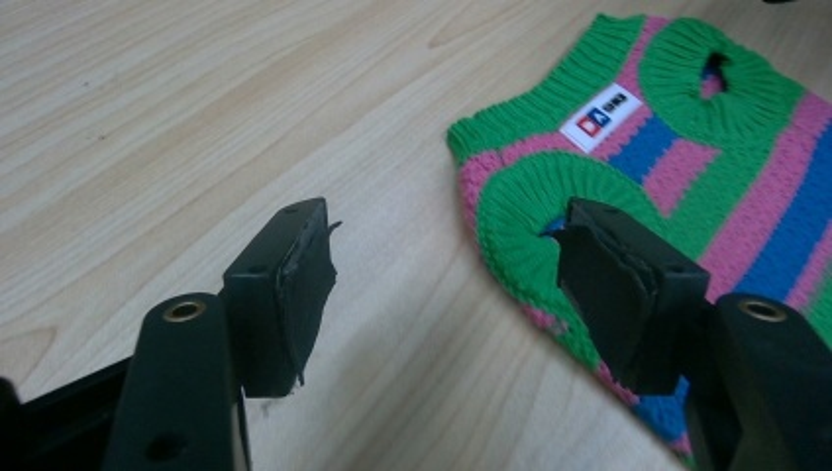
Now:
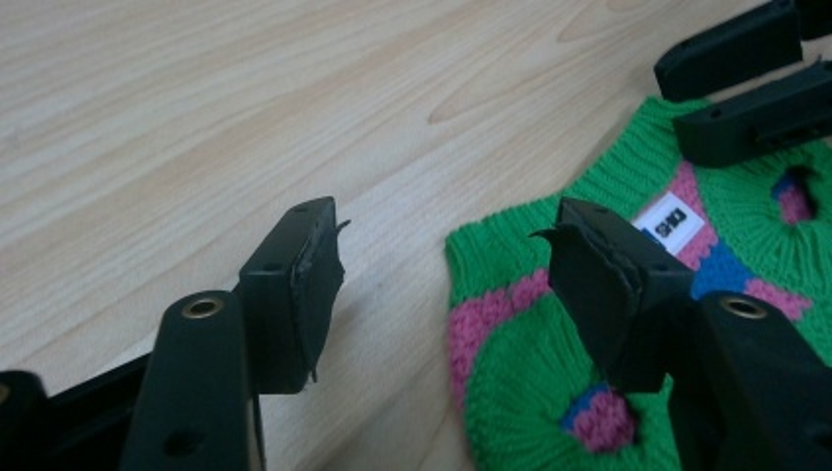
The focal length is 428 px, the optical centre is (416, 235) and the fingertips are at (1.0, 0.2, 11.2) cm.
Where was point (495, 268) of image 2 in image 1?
[487, 139]
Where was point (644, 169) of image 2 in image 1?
[596, 69]
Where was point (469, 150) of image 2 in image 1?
[463, 64]
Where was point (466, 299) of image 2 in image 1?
[469, 157]
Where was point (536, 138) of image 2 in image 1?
[515, 53]
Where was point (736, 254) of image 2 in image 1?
[665, 122]
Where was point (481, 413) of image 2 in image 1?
[488, 227]
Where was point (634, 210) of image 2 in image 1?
[587, 98]
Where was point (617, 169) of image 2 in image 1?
[575, 70]
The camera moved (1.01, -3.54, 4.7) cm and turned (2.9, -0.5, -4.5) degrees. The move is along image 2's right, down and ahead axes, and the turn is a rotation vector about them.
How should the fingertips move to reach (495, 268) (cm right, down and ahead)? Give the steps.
Match in image 1: (487, 139)
Lens distortion: small
Without the rotation = (487, 139) rotated by (-2.9, 0.5, 4.5) degrees = (497, 167)
Parallax in y = 167 - 268 = -101 px
Pixels from centre = 167 - 235 = -68 px
Depth = (focal length · move down - pixels from centre · move ahead) / parallax = (428 · (-3.54) - (-68) · 4.7) / (-101) = (-1515.12 - (-319.6)) / (-101) = -1195.52 / (-101) = 11.8 cm
Right of the camera = (x - centre x) · depth / focal length = (495 - 416) · 11.8 / 428 = 2.2 cm
Down from the camera = (y - centre y) · depth / focal length = (268 - 235) · 11.8 / 428 = 0.9 cm
Offset = (right, down, depth) - fingertips = (2.2, 0.9, 11.8) - (1.0, 0.2, 11.2) = (1.2, 0.7, 0.6) cm
Between the fingers? yes
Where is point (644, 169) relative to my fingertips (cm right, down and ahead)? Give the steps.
Match in image 1: (596, 69)
Lens distortion: small
Without the rotation = (596, 69) rotated by (-2.9, 0.5, 4.5) degrees = (609, 107)
Parallax in y = 107 - 169 = -62 px
Pixels from centre = 107 - 235 = -128 px
Depth = (focal length · move down - pixels from centre · move ahead) / parallax = (428 · (-3.54) - (-128) · 4.7) / (-62) = (-1515.12 - (-601.6)) / (-62) = -913.52 / (-62) = 14.7 cm
Right of the camera = (x - centre x) · depth / focal length = (644 - 416) · 14.7 / 428 = 7.8 cm
Down from the camera = (y - centre y) · depth / focal length = (169 - 235) · 14.7 / 428 = -2.3 cm
Offset = (right, down, depth) - fingertips = (7.8, -2.3, 14.7) - (1.0, 0.2, 11.2) = (6.8, -2.5, 3.5) cm
Between the fingers? no
